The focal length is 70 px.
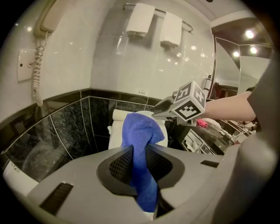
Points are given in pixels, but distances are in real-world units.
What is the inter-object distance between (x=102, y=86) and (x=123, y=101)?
195mm

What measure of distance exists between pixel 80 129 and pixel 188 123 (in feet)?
2.031

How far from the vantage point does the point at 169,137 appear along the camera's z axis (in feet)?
2.359

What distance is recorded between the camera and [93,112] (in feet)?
1.673

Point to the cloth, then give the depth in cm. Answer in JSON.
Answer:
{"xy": [142, 130], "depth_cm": 9.8}

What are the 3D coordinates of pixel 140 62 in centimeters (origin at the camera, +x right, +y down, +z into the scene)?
(1.4, -34.2, 39.6)

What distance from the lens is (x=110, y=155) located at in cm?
6.3

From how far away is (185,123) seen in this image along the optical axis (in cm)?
18.7

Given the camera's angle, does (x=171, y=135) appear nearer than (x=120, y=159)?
No

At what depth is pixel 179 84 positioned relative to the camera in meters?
0.481

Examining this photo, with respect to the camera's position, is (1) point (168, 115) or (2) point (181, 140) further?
(2) point (181, 140)

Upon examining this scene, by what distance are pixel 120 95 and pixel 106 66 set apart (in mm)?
231

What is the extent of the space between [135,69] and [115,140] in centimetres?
47.2

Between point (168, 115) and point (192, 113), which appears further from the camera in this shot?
point (168, 115)

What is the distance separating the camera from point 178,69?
43.1 centimetres

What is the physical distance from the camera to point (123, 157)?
7.0cm

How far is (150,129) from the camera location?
101 millimetres

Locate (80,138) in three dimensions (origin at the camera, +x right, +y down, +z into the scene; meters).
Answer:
(-0.428, 0.195, 0.369)

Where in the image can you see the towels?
(140, 19)
